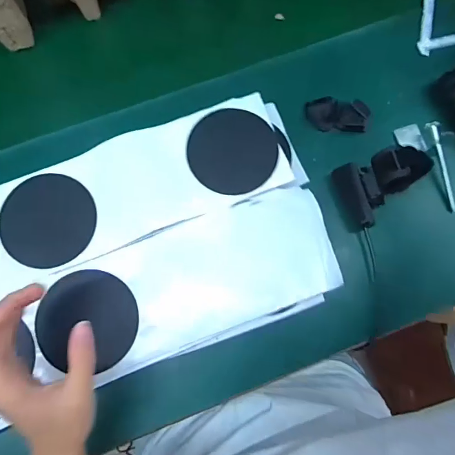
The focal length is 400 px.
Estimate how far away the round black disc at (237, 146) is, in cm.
41.8
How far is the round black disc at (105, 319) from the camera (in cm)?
37.0
